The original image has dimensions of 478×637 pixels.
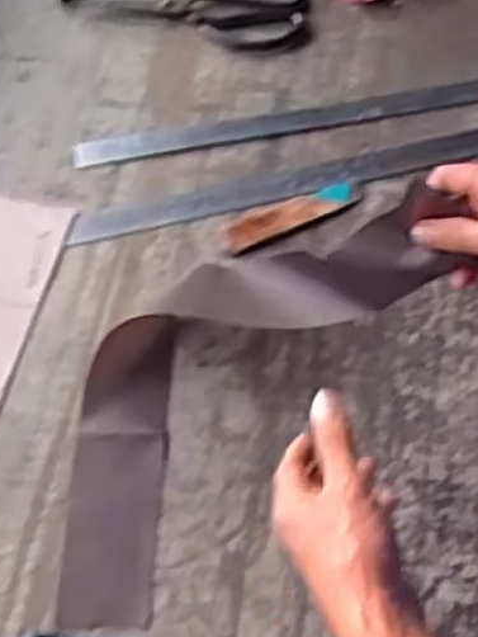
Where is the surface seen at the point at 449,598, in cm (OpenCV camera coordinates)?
(14.3, 18.8, 61.9)

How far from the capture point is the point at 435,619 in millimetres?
612

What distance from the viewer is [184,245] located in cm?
76.0

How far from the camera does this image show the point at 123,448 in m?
0.670

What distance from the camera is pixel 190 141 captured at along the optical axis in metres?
0.823

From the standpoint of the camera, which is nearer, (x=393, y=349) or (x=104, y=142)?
(x=393, y=349)

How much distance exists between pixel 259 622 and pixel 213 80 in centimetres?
49.2

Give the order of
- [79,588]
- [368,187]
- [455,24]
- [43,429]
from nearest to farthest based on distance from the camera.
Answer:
1. [79,588]
2. [43,429]
3. [368,187]
4. [455,24]

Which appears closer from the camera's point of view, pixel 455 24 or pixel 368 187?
pixel 368 187

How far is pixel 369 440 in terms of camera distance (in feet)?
2.208

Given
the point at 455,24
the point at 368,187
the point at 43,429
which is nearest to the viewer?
the point at 43,429

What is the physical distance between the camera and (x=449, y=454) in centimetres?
67.0

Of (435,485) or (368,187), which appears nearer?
(435,485)

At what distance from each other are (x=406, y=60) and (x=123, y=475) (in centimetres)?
48.7

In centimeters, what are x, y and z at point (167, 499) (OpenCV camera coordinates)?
(-5.0, 12.7, 65.7)

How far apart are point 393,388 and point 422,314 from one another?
0.075 metres

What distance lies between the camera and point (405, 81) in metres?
0.857

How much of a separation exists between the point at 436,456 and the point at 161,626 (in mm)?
227

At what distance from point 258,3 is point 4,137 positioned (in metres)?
0.284

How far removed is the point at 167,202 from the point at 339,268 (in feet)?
0.735

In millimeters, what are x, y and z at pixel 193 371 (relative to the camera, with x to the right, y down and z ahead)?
(-34, 40, 706)

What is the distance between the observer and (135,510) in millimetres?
654

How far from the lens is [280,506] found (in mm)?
530
